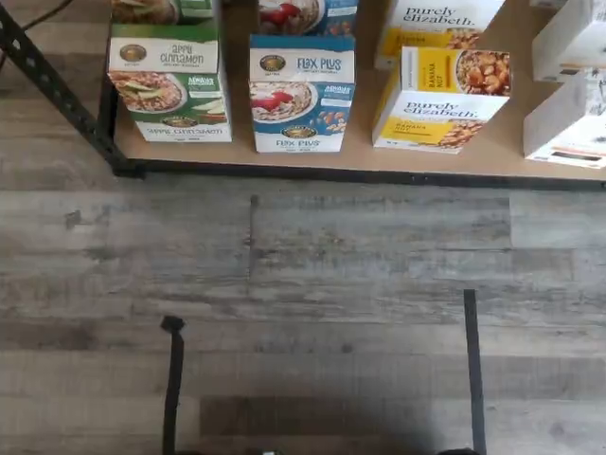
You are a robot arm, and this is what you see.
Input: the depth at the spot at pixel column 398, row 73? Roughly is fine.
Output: 27 in.
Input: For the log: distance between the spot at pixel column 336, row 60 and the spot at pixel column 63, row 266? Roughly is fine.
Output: 21 in.
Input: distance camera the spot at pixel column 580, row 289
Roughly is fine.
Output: 36 in.
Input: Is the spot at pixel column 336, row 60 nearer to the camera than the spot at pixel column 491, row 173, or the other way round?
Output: The spot at pixel column 336, row 60.
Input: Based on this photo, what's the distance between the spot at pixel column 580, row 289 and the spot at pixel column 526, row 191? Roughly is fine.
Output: 7 in.
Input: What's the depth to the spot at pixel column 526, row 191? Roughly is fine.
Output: 37 in.
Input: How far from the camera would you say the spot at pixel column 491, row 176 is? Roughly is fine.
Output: 34 in.
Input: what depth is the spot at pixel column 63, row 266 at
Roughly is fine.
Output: 35 in.
